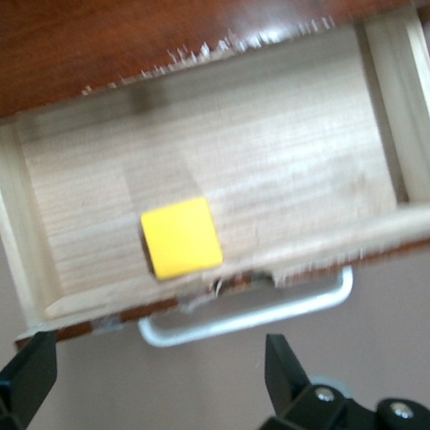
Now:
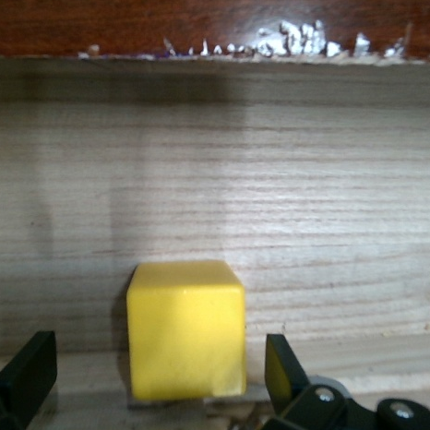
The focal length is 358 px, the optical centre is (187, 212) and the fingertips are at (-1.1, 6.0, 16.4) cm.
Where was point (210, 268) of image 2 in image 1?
[194, 201]
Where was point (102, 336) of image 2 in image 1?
[140, 264]
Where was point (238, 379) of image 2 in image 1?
[217, 256]
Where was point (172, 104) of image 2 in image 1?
[147, 110]
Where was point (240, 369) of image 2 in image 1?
[217, 250]
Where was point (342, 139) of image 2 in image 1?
[260, 100]
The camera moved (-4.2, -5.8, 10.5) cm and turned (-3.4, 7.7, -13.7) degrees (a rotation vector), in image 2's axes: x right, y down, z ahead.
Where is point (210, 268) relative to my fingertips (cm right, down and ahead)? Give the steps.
Same point in image 1: (194, 201)
Lens distortion: small
Corrected for the turn = (194, 201) rotated by (3.4, -7.7, 13.7) degrees = (151, 176)
Parallax in y = 176 − 268 = -92 px
Pixels from centre = 176 − 212 = -36 px
Depth = (focal length × move down − pixels from centre × move ahead) ÷ parallax = (358 × (-5.8) − (-36) × 10.5) ÷ (-92) = (-2076.4 − (-378)) ÷ (-92) = -1698.4 ÷ (-92) = 18.5 cm
Right of the camera = (x − centre x) × depth ÷ focal length = (210 − 187) × 18.5 ÷ 358 = 1.2 cm
Down from the camera = (y − centre y) × depth ÷ focal length = (268 − 212) × 18.5 ÷ 358 = 2.9 cm
From the fingertips = (right, down, depth) − fingertips = (1.2, 2.9, 18.5) − (-1.1, 6.0, 16.4) = (2.3, -3.1, 2.1) cm
Would closing now pinch that exact spot? no
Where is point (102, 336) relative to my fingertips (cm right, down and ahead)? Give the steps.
Same point in image 1: (140, 264)
Lens distortion: small
Corrected for the turn = (140, 264) rotated by (3.4, -7.7, 13.7) degrees = (82, 225)
Parallax in y = 225 − 336 = -111 px
Pixels from centre = 225 − 212 = 13 px
Depth = (focal length × move down − pixels from centre × move ahead) ÷ parallax = (358 × (-5.8) − 13 × 10.5) ÷ (-111) = (-2076.4 − 136.5) ÷ (-111) = -2212.9 ÷ (-111) = 19.9 cm
Right of the camera = (x − centre x) × depth ÷ focal length = (102 − 187) × 19.9 ÷ 358 = -4.7 cm
Down from the camera = (y − centre y) × depth ÷ focal length = (336 − 212) × 19.9 ÷ 358 = 6.9 cm
From the fingertips = (right, down, depth) − fingertips = (-4.7, 6.9, 19.9) − (-1.1, 6.0, 16.4) = (-3.6, 0.9, 3.5) cm
Would closing now pinch that exact spot? no
